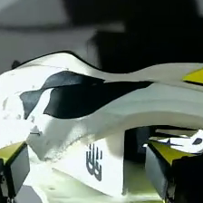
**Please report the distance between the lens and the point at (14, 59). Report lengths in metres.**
0.222 metres

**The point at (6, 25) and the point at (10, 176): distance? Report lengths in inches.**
8.1 inches

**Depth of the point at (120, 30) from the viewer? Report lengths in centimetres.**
16.7 centimetres

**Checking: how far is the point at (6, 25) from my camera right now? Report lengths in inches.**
8.3 inches

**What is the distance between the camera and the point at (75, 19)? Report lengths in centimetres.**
17.8 centimetres

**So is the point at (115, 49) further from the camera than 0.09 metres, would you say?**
yes

